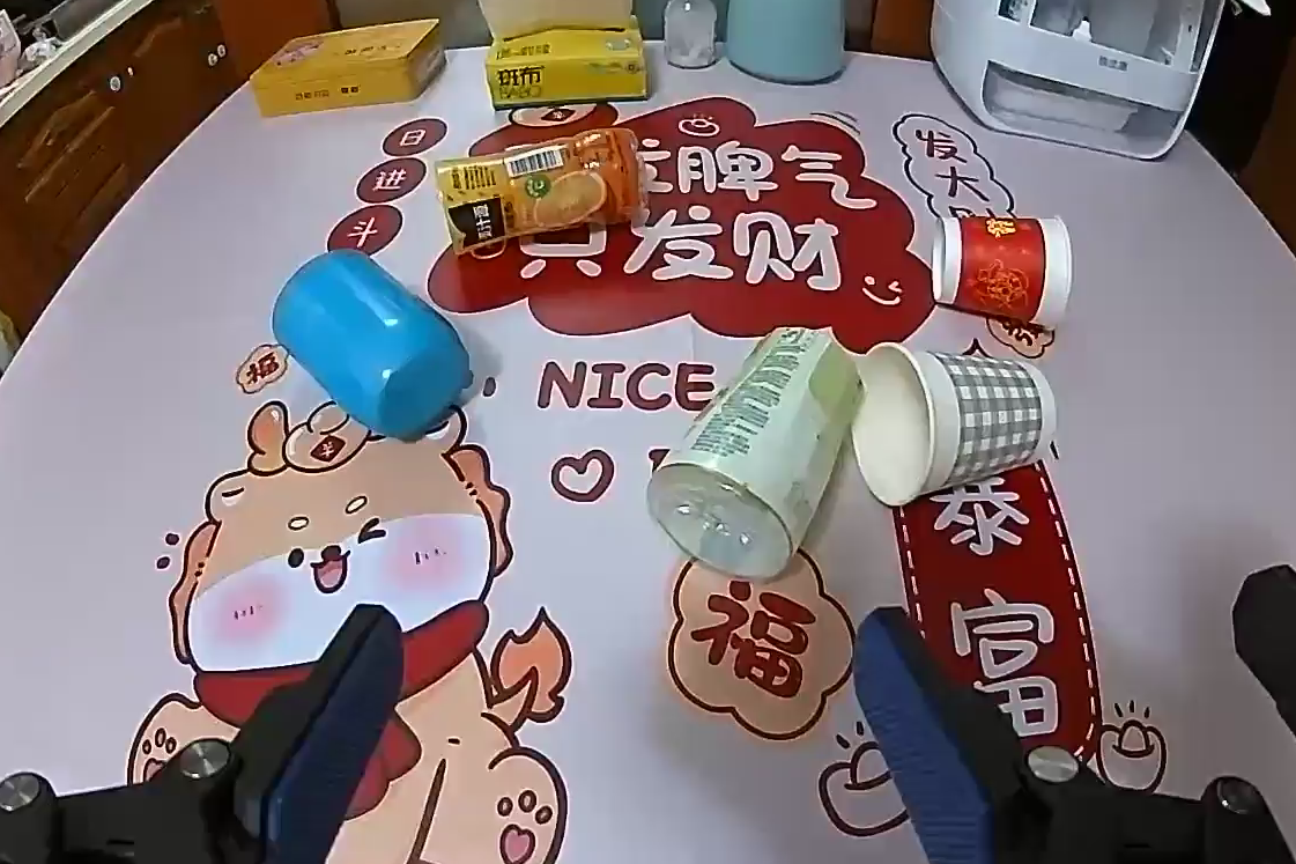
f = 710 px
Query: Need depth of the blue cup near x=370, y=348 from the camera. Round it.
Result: Maybe 32 centimetres.
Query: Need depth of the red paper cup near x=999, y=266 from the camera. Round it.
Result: Maybe 35 centimetres.
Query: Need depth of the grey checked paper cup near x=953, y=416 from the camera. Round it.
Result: Maybe 27 centimetres.
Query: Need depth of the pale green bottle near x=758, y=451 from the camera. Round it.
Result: Maybe 26 centimetres.
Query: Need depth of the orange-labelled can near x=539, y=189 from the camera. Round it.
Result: Maybe 40 centimetres.
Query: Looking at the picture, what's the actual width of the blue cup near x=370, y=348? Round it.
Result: My estimate is 7 centimetres.
